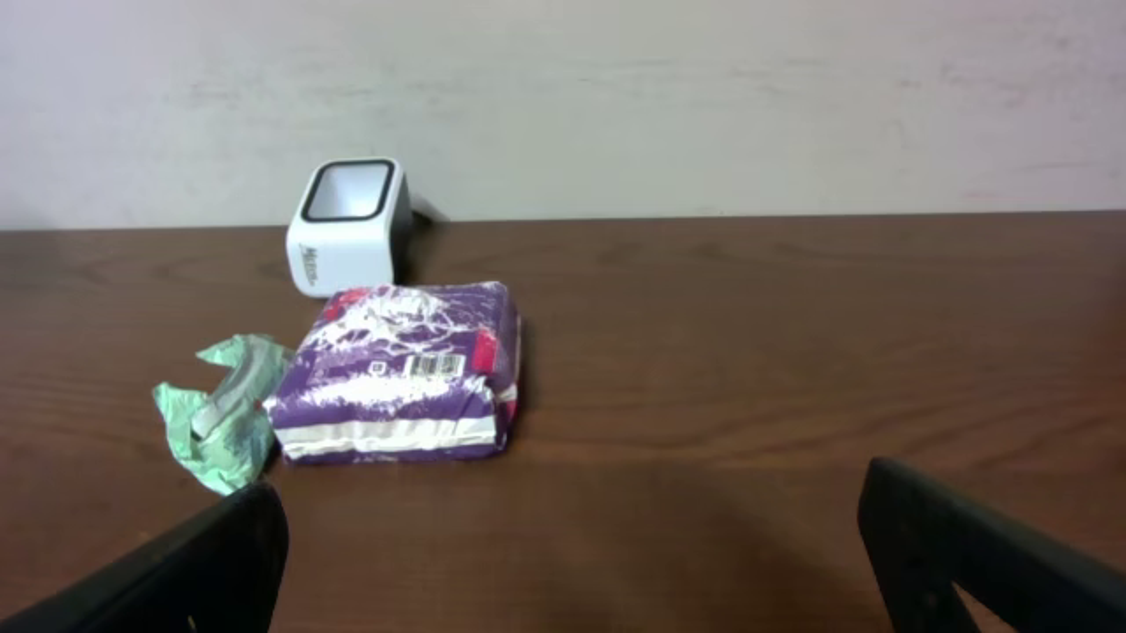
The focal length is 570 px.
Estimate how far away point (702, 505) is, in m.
0.294
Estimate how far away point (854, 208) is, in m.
0.591
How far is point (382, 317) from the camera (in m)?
0.337
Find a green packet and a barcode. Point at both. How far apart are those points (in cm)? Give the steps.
Green packet: pixel (217, 424), depth ≈ 30.5 cm
Barcode: pixel (431, 366), depth ≈ 31.0 cm
Gap in the image plane ≈ 11.9 cm
Depth gap = 31.0 - 30.5 = 0.5 cm
Distance = sqrt(gap in the image plane^2 + depth gap^2) = sqrt(11.9^2 + 0.5^2) = 11.9 cm
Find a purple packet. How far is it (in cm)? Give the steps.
Position in the image: (396, 389)
Edges: (285, 375), (517, 369)
Span in the image = sqrt((517 - 285)^2 + (375 - 369)^2) = 232 px
Physical span ≈ 12.9 cm
Distance from the camera = focal length * physical span / span in the image = 570 * 12.9 / 232 = 31.7 cm
